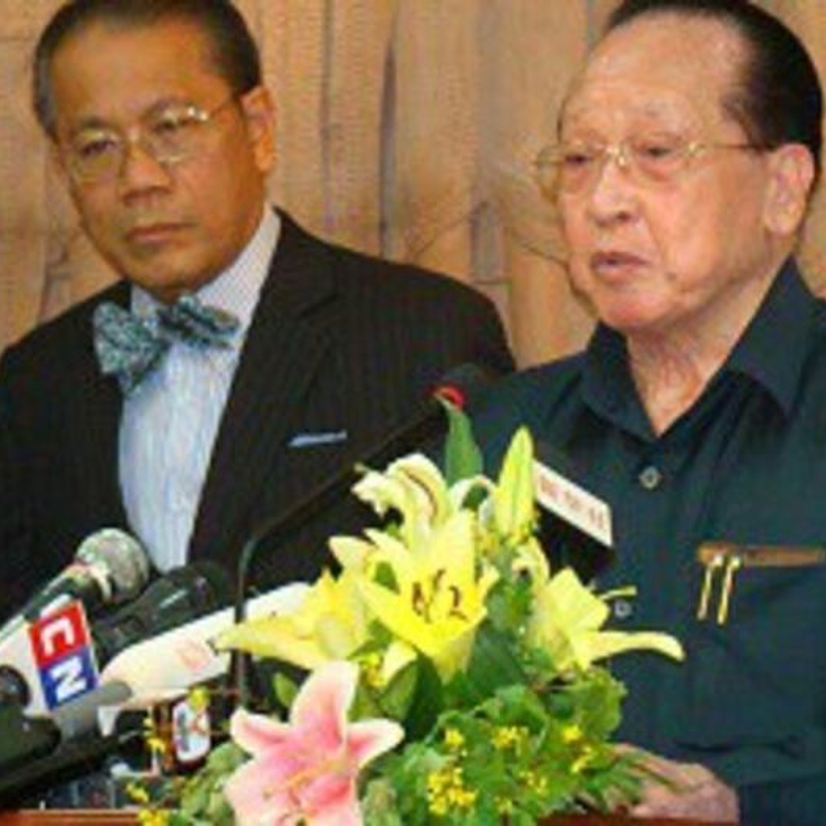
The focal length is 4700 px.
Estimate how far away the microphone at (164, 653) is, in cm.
412.4
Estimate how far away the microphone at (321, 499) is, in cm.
408.8
